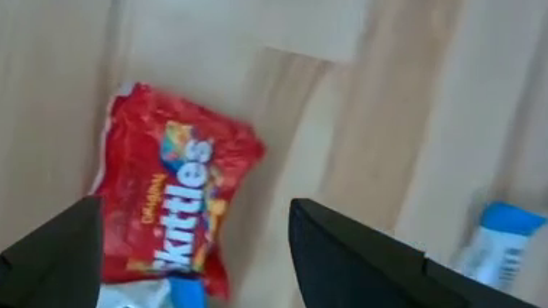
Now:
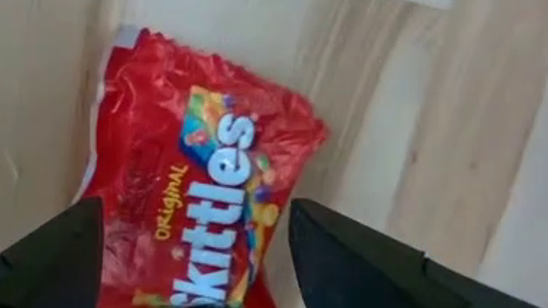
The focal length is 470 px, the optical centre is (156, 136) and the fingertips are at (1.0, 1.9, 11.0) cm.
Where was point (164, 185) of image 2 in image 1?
[148, 187]
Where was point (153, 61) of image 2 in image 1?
[142, 104]
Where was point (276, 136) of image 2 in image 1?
[226, 154]
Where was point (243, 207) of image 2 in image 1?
[201, 201]
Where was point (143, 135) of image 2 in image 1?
[135, 153]
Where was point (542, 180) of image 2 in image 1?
[430, 185]
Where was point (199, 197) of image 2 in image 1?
[172, 195]
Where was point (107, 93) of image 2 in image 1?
[112, 124]
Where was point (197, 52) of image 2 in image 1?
[171, 97]
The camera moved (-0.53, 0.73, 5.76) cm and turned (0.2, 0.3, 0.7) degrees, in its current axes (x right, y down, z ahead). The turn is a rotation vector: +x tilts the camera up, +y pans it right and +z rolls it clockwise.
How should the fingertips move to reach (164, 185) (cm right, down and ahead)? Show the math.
Match in image 1: (148, 187)
Lens distortion: small, but the parallax is too slight for a reliable depth
Depth ≈ 11.6 cm
Right of the camera = (x − centre x) × depth / focal length = (164 − 156) × 11.6 / 470 = 0.2 cm
Down from the camera = (y − centre y) × depth / focal length = (185 − 136) × 11.6 / 470 = 1.2 cm
From the fingertips = (right, down, depth) − fingertips = (0.2, 1.2, 11.6) − (1.0, 1.9, 11.0) = (-0.8, -0.7, 0.6) cm
Between the fingers? maybe
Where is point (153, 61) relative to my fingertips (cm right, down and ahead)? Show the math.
Match in image 1: (142, 104)
Lens distortion: small
With the camera's turn undone = (142, 104) rotated by (-0.2, -0.3, -0.7) degrees = (139, 106)
Shift in y = 106 − 61 = 45 px
Pixels from centre = 106 − 136 = -30 px
Depth = (focal length × move down − pixels from centre × move ahead) / shift = (470 × 0.73 − (-30) × 5.76) / 45 = (343.1 − (-172.8)) / 45 = 515.9 / 45 = 11.5 cm
Right of the camera = (x − centre x) × depth / focal length = (153 − 156) × 11.5 / 470 = -0.1 cm
Down from the camera = (y − centre y) × depth / focal length = (61 − 136) × 11.5 / 470 = -1.8 cm
From the fingertips = (right, down, depth) − fingertips = (-0.1, -1.8, 11.5) − (1.0, 1.9, 11.0) = (-1.1, -3.7, 0.5) cm
Between the fingers? no
